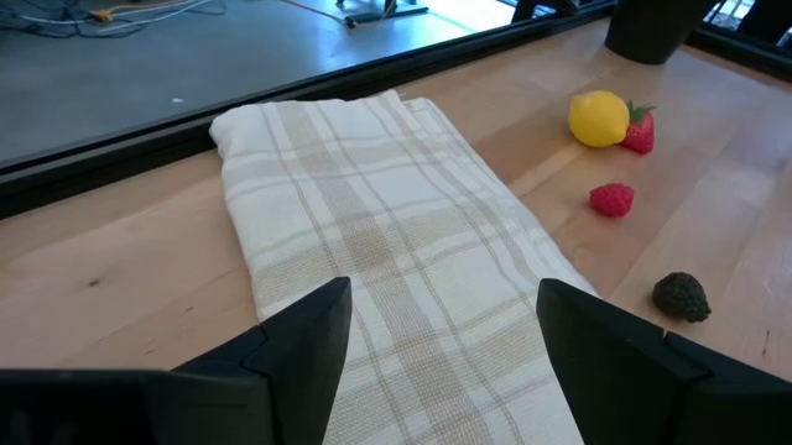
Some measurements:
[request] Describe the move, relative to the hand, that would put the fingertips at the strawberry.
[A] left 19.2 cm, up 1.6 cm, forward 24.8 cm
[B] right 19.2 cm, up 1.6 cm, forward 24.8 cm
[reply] B
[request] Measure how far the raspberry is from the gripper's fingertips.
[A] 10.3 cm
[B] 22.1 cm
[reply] B
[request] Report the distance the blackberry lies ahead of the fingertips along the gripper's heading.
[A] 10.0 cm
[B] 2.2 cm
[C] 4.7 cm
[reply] A
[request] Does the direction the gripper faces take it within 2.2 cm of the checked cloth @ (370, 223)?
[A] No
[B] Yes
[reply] A
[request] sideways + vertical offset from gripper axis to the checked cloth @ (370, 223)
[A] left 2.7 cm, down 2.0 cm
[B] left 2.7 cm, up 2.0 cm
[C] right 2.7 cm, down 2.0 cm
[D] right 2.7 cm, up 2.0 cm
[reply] A
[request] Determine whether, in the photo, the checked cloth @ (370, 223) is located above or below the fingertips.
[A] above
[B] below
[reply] A
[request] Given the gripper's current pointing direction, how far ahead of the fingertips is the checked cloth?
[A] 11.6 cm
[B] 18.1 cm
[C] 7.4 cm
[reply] A
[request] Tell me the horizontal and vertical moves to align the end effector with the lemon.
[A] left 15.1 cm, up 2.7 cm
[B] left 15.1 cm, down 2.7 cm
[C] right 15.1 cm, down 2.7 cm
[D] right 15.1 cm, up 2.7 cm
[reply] D
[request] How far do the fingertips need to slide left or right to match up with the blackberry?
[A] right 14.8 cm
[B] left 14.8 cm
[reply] A
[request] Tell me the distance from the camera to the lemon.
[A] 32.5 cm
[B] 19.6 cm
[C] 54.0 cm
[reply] A
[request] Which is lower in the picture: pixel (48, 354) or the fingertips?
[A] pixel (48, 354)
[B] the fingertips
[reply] A
